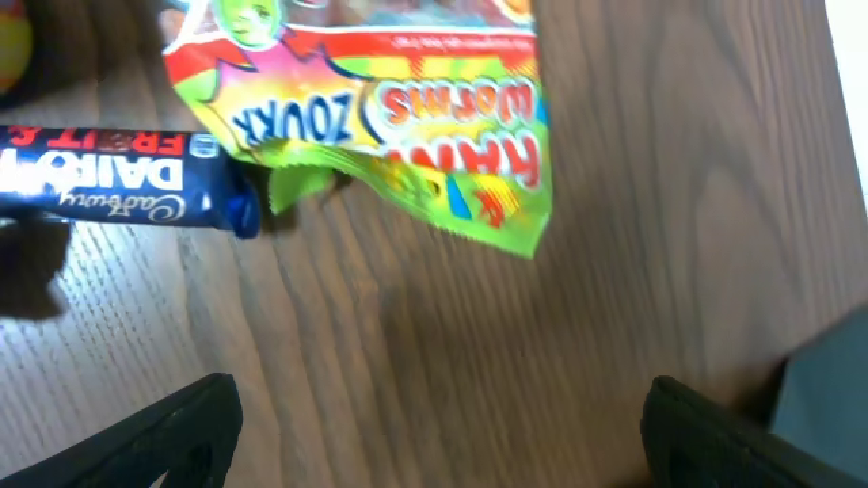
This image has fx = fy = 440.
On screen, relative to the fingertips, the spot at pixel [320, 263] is higher.
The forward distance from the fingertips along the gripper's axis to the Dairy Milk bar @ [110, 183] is 5.6 cm.
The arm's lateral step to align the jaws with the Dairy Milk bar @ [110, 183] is 9.8 cm to the left.
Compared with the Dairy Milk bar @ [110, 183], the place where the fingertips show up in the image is lower.
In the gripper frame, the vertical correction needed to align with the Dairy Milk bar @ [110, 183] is 3.0 cm up.
